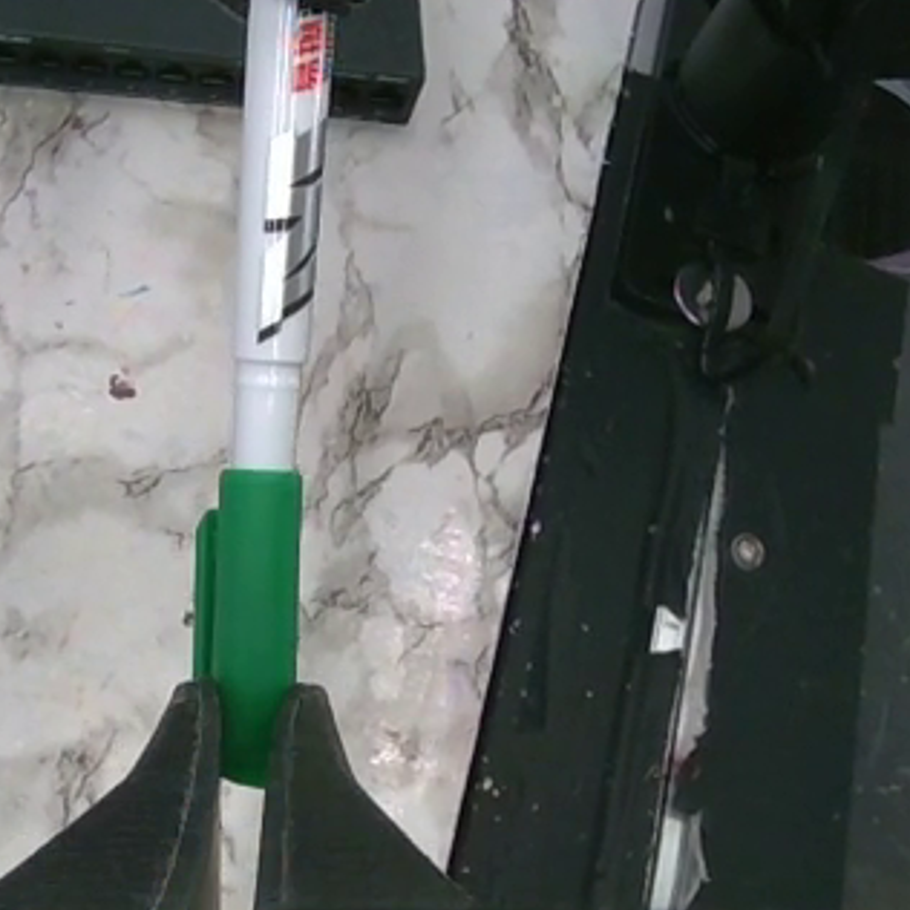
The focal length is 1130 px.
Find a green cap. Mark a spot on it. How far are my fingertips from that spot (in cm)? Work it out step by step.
Where the fingertips would meet: at (257, 713), depth ≈ 14.9 cm
Green cap: at (251, 534), depth ≈ 14.2 cm
Ahead = object depth − fingertip depth = 14.2 − 14.9 = -0.7 cm
Right of the fingertips ≈ 0.0 cm
Down from the fingertips ≈ -2.3 cm
Total distance = √(ahead² + right² + down²) = √((-0.7)² + 0.0² + (-2.3)²) = 2.4 cm
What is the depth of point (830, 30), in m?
0.344
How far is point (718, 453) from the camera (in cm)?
39.7
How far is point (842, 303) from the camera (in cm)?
42.8
